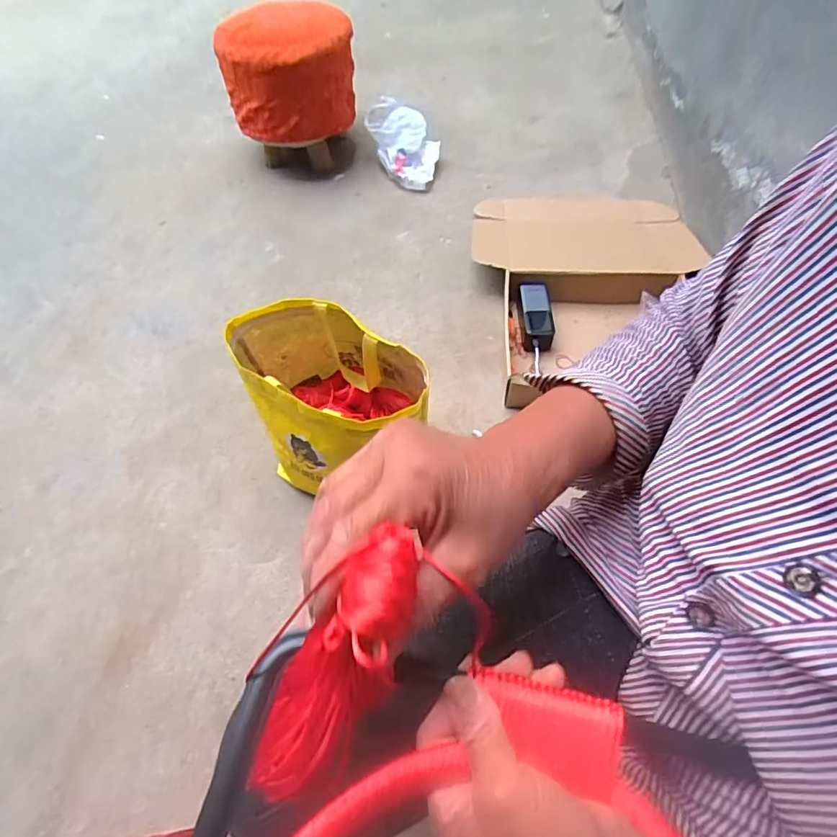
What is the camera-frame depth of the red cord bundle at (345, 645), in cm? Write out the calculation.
Edge pixels: (411, 530), (270, 800)
True span parallel to the image plane ~ 14.3 cm
Apparent span = sqrt((411 - 270)**2 + (800 - 530)**2) = 305 px
Focal length ~ 530 px
Depth = focal length * true span / apparent span = 530 * 14.3 / 305 = 24.8 cm
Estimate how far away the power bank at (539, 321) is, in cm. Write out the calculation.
Edge pixels: (534, 282), (540, 352)
True span parallel to the image plane ~ 13.3 cm
Apparent span = sqrt((540 - 534)**2 + (352 - 282)**2) = 70 px
Depth = focal length * true span / apparent span = 530 * 13.3 / 70 = 100.7 cm
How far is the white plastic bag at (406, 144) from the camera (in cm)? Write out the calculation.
Edge pixels: (376, 103), (430, 188)
True span parallel to the image plane ~ 24.4 cm
Apparent span = sqrt((430 - 376)**2 + (188 - 103)**2) = 101 px
Depth = focal length * true span / apparent span = 530 * 24.4 / 101 = 128.0 cm
